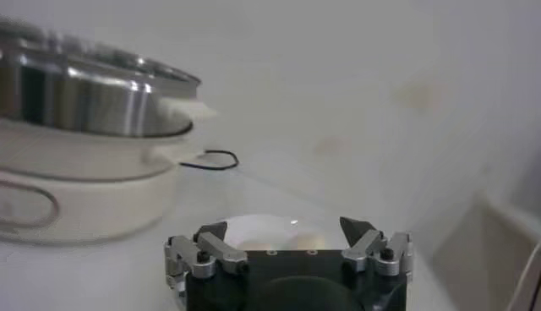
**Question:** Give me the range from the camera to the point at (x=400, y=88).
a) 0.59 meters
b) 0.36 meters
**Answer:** a

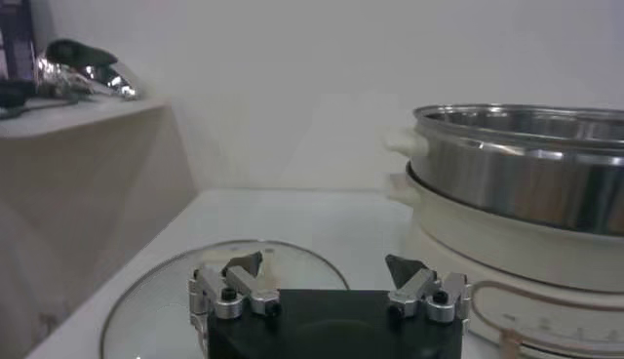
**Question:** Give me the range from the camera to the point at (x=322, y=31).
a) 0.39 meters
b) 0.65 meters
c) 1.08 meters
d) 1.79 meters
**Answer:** b

